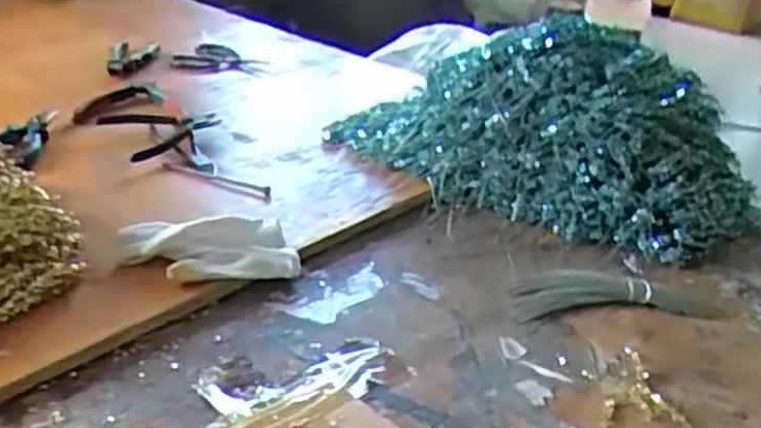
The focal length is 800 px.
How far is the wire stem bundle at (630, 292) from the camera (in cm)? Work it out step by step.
Edge pixels: (513, 307), (720, 305)
Real span: about 19.2 cm
Apparent span = sqrt((720 - 513)^2 + (307 - 305)^2) = 207 px
Distance from the camera = focal length * real span / apparent span = 800 * 19.2 / 207 = 74.2 cm
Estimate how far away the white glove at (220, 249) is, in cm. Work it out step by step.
Edge pixels: (118, 257), (295, 250)
Real span: about 16.4 cm
Apparent span = sqrt((295 - 118)^2 + (257 - 250)^2) = 177 px
Distance from the camera = focal length * real span / apparent span = 800 * 16.4 / 177 = 74.1 cm
